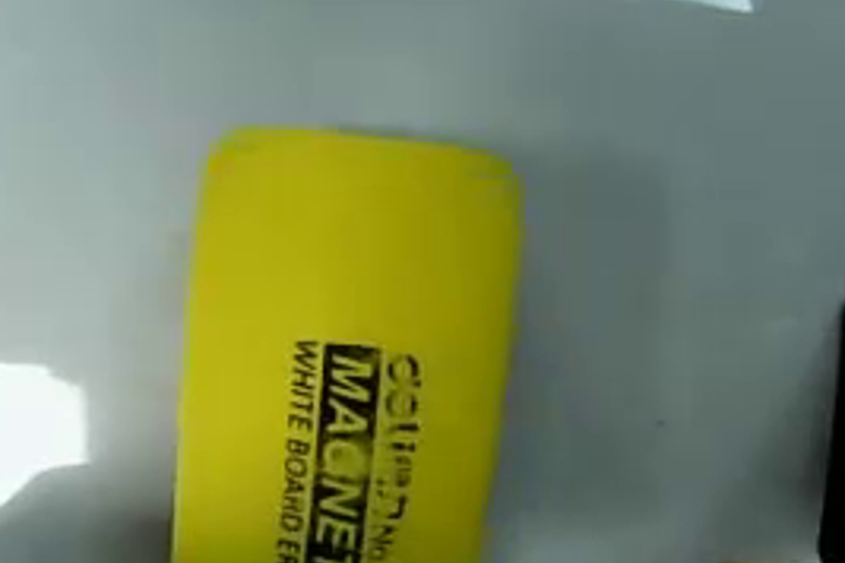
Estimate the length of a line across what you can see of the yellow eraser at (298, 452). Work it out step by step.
Real size ≈ 4.8 cm
Endpoints: (182, 442), (491, 471)
Apparent size = √((491 - 182)² + (471 - 442)²) = 310 px
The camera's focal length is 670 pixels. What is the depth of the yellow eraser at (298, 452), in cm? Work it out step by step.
Depth = focal length × real size / apparent size = 670 × 4.8 / 310 = 10.4 cm
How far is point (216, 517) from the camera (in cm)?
9.7
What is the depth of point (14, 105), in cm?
12.6
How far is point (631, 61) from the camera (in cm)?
12.8
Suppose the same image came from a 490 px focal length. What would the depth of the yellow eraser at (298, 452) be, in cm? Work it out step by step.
Depth = focal length × real size / apparent size = 490 × 4.8 / 310 = 7.6 cm
